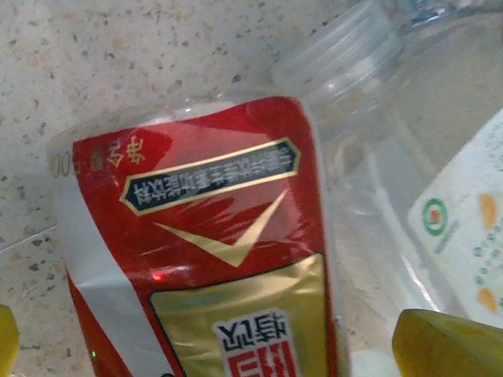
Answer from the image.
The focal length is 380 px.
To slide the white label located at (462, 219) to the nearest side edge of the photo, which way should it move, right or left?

right

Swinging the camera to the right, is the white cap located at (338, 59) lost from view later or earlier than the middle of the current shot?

later

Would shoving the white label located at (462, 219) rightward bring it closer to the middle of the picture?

no

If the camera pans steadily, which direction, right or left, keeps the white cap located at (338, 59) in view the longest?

right

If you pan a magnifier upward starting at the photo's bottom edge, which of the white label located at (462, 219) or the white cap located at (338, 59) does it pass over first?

the white label

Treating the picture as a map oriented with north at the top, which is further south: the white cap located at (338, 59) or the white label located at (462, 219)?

the white label

